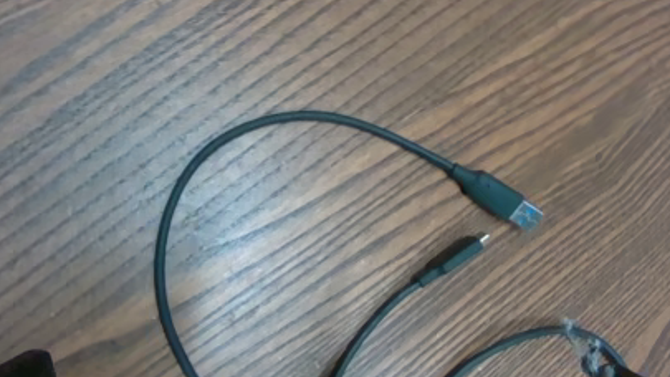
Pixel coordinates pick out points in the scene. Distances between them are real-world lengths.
Euclidean distance the spot at (209, 90) to the spot at (123, 114) = 0.04 meters
camera-to-spot at (366, 341) distance = 0.24 meters
the spot at (356, 229) camera depth = 0.25 meters
depth at the spot at (622, 50) = 0.31 meters
the spot at (123, 114) range from camera = 0.22 meters
measured depth of the spot at (515, 187) = 0.27 meters
camera-to-spot at (214, 65) distance = 0.24 meters
the spot at (209, 90) depth (from camera) = 0.24 meters
